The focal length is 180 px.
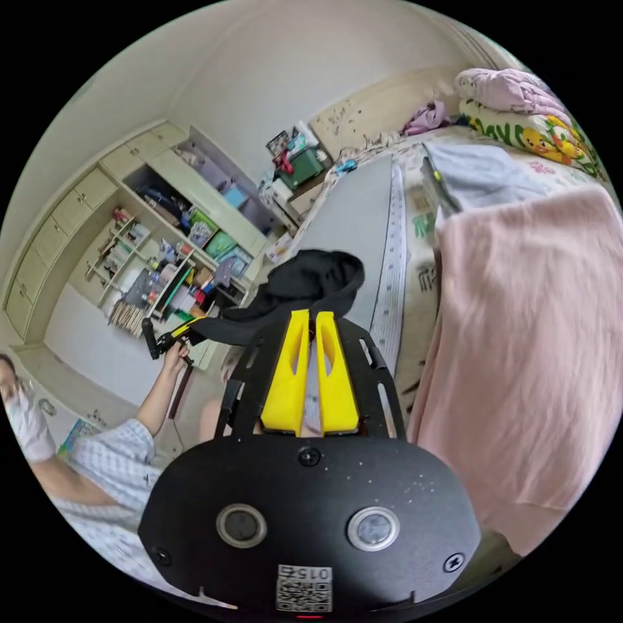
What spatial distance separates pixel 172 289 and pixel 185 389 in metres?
1.417

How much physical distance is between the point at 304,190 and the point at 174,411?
130.64 inches

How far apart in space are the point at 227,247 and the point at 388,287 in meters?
2.377

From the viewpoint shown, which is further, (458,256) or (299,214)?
(299,214)

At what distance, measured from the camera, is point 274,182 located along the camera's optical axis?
1724 mm

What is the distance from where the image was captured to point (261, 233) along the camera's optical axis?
8.341 feet

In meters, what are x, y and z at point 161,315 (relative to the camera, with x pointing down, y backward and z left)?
(-0.005, -1.603, 1.671)

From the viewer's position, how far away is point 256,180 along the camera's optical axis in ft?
6.679

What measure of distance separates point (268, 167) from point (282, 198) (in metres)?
0.653

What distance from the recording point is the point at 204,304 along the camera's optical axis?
2.241 meters

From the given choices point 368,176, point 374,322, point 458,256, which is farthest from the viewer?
point 368,176

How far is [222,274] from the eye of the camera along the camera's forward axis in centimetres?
164.2

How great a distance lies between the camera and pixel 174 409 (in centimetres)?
198.9

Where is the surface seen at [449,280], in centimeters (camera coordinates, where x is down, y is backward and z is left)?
(-4.5, -19.2, -17.4)

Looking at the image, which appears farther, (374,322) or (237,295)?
(237,295)

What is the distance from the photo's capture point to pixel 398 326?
1.043 ft

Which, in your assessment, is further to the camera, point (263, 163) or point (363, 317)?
point (263, 163)

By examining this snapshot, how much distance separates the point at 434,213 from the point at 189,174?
278.3cm

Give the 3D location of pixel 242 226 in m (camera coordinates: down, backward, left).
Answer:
(-1.269, -2.288, 0.997)

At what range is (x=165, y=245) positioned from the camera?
1789mm

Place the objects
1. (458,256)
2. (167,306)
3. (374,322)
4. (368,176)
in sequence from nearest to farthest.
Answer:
(458,256)
(374,322)
(368,176)
(167,306)

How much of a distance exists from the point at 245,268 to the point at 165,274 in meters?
1.074

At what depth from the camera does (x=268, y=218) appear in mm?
2711
